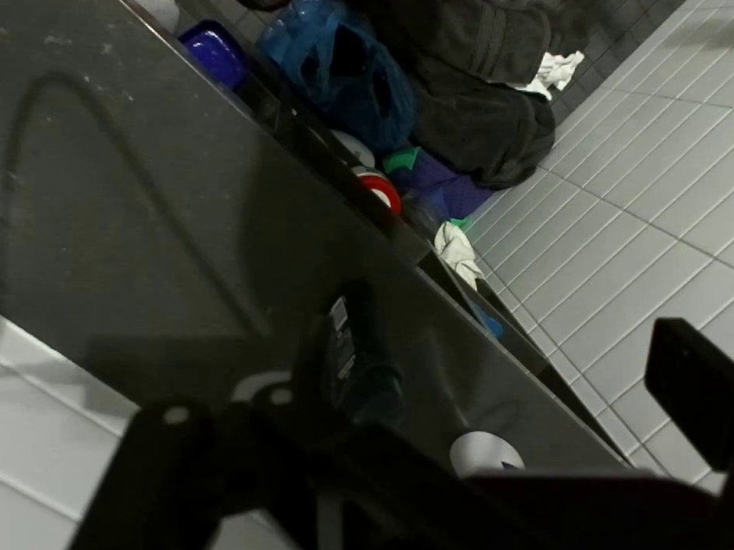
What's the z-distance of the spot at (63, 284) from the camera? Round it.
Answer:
That's 39 centimetres.
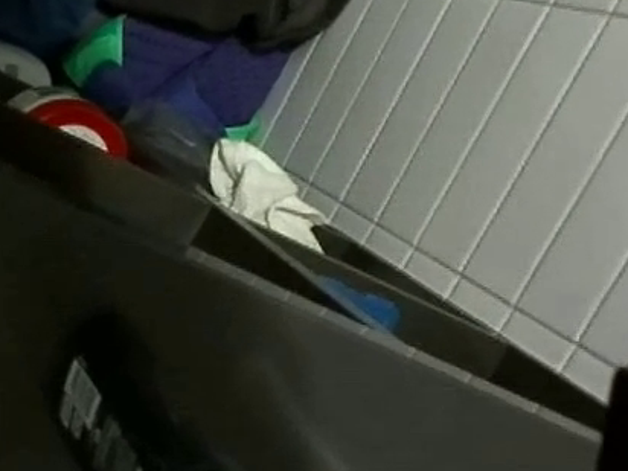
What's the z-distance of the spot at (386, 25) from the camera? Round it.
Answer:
That's 123 centimetres.
